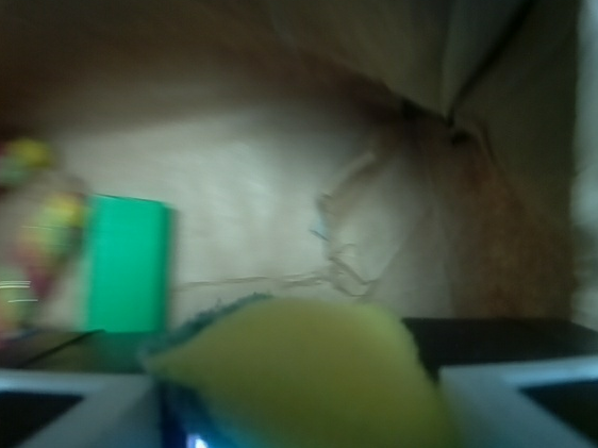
Depth reading at pixel (49, 258)? No need to be exact. Say it as you would aloud. Answer: five inches
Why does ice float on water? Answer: Ice floats because it is less dense than liquid water.
From the camera, how far is pixel (129, 291)? No need to be exact. Say it as you would aloud. Answer: five inches
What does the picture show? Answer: A blurry view from a gripper shows a soft-looking yellow object up close, with a green rectangular block and some small colourful items on a pale, creased surface behind it.
Camera-to-pixel (344, 221) range? No need to be exact. Say it as you would aloud. Answer: six inches
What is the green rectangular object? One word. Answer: Block
